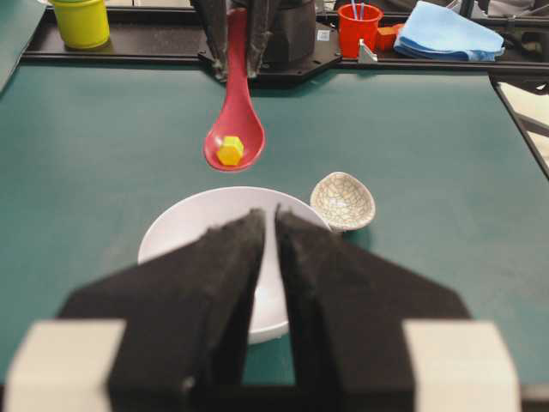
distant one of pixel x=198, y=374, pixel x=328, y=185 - pixel x=328, y=185
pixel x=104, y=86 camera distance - 672 millimetres
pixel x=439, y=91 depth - 680 millimetres
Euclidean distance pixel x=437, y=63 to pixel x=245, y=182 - 356 millimetres
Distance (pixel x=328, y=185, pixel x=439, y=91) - 279 millimetres
